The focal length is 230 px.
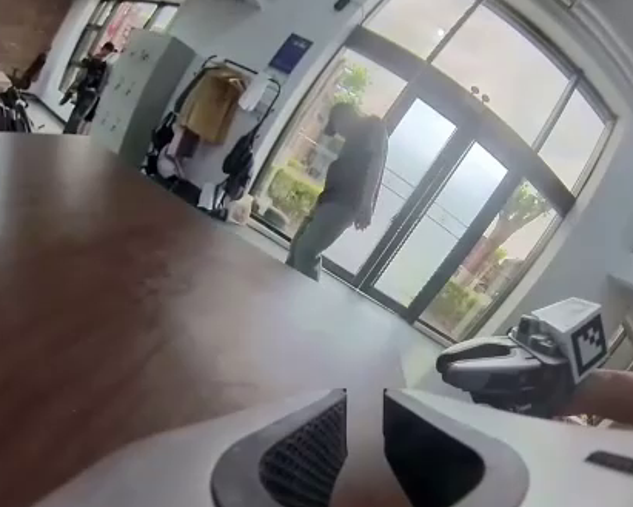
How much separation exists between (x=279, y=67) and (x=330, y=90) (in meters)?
0.606

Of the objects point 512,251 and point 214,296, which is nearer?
point 214,296

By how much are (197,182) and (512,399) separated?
9.910 feet

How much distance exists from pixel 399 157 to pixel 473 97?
1101 mm

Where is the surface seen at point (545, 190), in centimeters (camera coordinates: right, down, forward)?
(259.1, -81.2, 188.1)

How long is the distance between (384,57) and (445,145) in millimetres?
1211

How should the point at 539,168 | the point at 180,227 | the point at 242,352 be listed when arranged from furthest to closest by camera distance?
the point at 539,168 → the point at 180,227 → the point at 242,352

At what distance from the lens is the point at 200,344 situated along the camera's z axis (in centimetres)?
29.3

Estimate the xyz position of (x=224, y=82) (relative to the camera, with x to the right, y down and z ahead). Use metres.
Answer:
(-0.976, -1.699, 2.075)

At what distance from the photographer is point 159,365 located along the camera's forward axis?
0.234 metres

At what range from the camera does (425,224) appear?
240.3 centimetres

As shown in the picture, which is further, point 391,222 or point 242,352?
point 391,222

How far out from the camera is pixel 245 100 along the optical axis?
207.3 centimetres

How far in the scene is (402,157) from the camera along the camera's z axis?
234.1cm

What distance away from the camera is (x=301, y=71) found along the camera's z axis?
2.121 m

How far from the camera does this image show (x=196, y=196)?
8.277 feet

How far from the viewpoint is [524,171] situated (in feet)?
6.342

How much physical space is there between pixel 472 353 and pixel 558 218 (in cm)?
314.8

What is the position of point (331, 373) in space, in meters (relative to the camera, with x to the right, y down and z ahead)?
(0.021, 0.201, 0.361)

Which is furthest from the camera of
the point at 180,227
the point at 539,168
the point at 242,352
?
the point at 539,168

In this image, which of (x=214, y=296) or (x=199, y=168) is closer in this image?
(x=214, y=296)

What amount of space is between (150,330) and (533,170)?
3.268 meters

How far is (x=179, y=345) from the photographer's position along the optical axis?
0.893 feet
